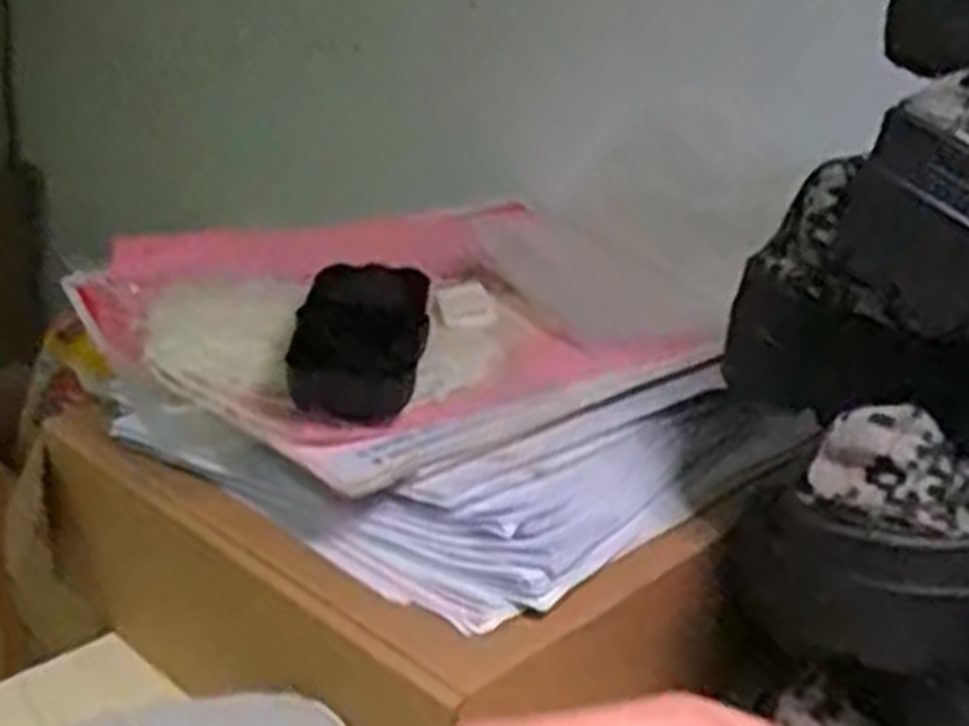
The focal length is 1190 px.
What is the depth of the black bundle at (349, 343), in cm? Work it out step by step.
Edges: (365, 263), (365, 426)
Real size ≈ 6.8 cm
Size in pixels = 426 − 263 = 163 px
Depth = focal length × real size ÷ size in pixels = 1190 × 6.8 ÷ 163 = 49.6 cm
